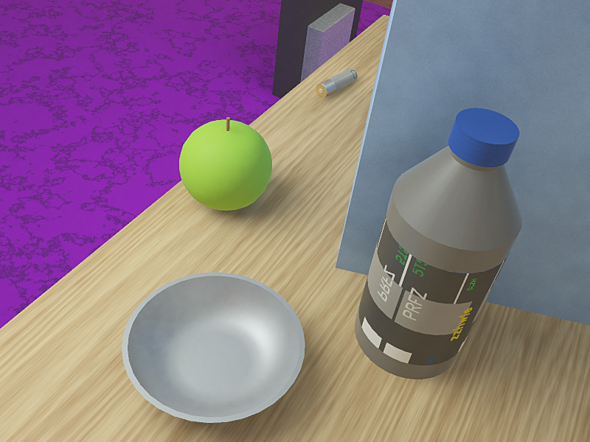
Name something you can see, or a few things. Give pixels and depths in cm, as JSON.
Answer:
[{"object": "battery", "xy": [336, 82], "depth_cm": 59.6}, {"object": "bowl", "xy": [213, 348], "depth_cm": 36.5}]

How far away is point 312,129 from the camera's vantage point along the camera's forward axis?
1.819ft

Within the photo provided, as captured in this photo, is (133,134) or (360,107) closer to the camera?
(360,107)

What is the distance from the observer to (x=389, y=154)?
359mm

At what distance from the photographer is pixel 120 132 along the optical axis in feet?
6.45

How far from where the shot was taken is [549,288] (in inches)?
15.86

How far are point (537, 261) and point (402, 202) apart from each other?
0.13 m

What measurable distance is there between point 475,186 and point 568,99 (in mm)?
78

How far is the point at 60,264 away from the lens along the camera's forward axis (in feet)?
5.02

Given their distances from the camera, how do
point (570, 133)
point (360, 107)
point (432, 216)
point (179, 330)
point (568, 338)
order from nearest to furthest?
point (432, 216), point (570, 133), point (179, 330), point (568, 338), point (360, 107)

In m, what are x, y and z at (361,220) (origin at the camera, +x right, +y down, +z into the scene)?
(0.043, 0.000, 0.397)

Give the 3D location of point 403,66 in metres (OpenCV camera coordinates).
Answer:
(0.057, -0.082, 0.321)

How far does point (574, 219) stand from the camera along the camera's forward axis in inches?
14.29

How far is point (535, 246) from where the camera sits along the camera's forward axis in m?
0.38

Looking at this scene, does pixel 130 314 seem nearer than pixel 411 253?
No

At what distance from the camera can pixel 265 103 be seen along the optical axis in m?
2.19

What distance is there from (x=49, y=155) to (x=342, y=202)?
157.3 cm

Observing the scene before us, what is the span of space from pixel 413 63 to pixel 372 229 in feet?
0.39
